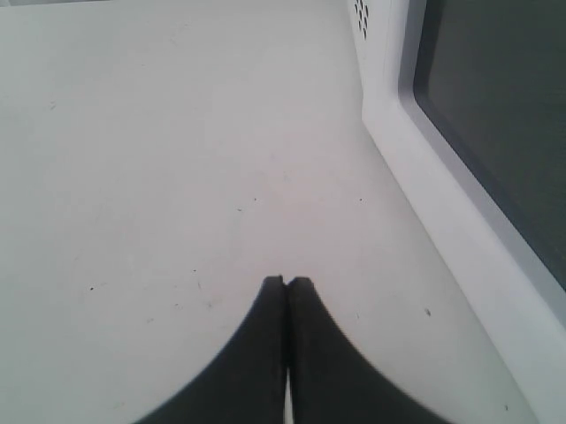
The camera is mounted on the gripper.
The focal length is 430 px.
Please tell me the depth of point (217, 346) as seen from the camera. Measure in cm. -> 24.9 cm
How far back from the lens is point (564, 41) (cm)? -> 16.4 cm
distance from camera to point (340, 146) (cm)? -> 38.2 cm
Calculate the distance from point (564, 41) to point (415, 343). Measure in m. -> 0.165 m
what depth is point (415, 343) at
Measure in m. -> 0.245 m
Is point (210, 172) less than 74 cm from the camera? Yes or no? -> yes
